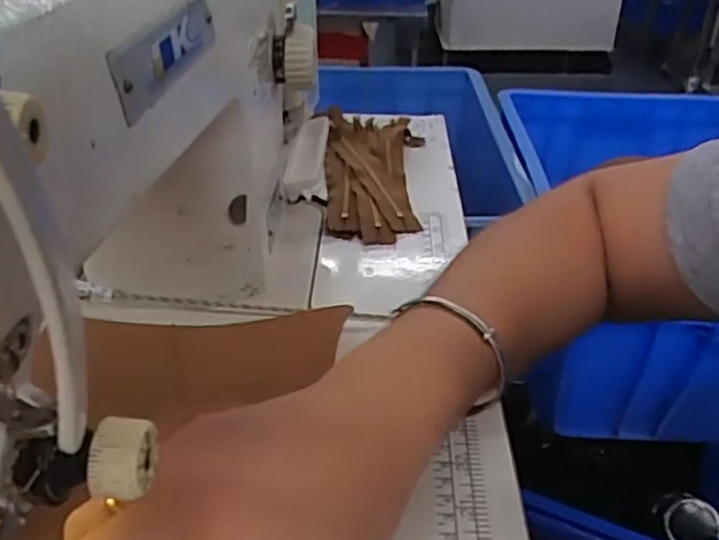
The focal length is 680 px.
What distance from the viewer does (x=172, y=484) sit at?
8.53 inches

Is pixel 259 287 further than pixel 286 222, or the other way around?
pixel 286 222

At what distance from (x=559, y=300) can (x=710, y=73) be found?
244.8 cm

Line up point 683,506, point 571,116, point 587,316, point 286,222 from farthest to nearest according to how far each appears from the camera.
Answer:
1. point 571,116
2. point 683,506
3. point 286,222
4. point 587,316

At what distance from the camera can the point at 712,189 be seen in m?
0.317

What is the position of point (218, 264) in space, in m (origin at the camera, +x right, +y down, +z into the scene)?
(-0.087, -0.003, 0.415)

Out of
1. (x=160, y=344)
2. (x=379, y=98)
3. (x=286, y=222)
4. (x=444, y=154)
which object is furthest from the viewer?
(x=379, y=98)

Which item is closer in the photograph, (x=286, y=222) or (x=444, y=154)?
(x=286, y=222)

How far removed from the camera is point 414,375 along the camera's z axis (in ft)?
0.897

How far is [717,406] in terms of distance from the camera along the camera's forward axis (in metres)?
0.650

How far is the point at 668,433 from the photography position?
2.197ft

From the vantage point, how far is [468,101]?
1095 mm

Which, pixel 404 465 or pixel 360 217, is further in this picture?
pixel 360 217

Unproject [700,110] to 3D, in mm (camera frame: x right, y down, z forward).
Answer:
(482, -225, 952)

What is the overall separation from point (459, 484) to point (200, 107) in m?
0.209

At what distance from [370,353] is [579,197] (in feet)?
0.540

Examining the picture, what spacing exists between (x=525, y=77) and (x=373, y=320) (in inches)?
99.99

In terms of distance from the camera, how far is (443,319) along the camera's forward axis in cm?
30.6

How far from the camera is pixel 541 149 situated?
100.8 cm

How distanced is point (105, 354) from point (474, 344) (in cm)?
22.6

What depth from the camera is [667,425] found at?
664 millimetres

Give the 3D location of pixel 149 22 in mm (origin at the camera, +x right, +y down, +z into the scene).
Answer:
(-74, -87, 240)

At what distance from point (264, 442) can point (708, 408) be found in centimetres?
56.6
